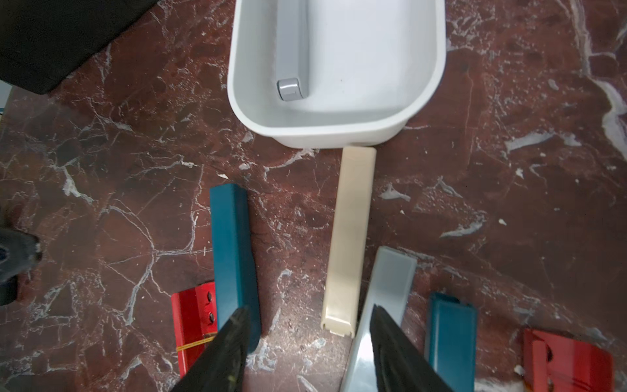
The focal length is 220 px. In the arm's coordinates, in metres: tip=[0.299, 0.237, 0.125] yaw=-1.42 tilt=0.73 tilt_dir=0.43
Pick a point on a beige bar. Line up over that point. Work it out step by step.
Beige bar: pixel (340, 302)
Going straight down, the gripper lands at: (334, 288)
Offset right in the picture ≈ 0.005 m
Offset up in the picture ≈ -0.010 m
Picture right, in the arm's axes = (cos(yaw), sin(yaw)) = (cos(-1.42), sin(-1.42)) = (0.150, -0.989)
Picture up, in the arm's axes = (-sin(yaw), cos(yaw)) = (0.989, 0.150)
Move = offset right × picture right + offset up × picture up = 0.005 × (0.150, -0.989) + (-0.010) × (0.989, 0.150) = (-0.009, -0.006) m
New position = tip + move = (0.299, 0.237) + (-0.009, -0.006) = (0.290, 0.231) m
Length of the move = √((-0.009)² + (-0.006)²) = 0.011 m
Lined up to begin with (within 0.02 m)? 0.011 < 0.02, so yes
